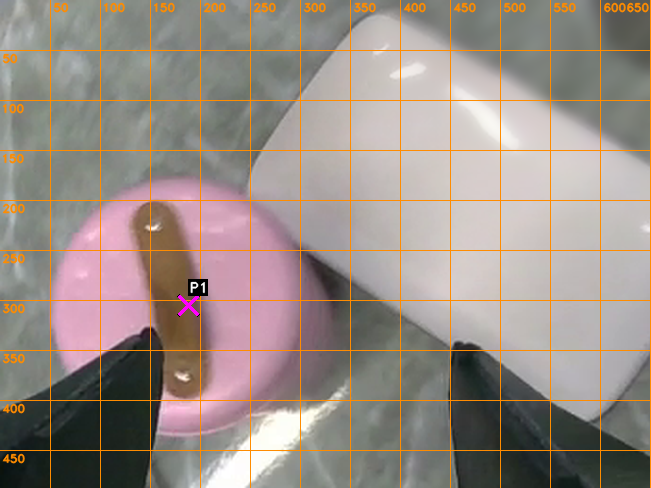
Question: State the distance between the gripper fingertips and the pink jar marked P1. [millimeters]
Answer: 153

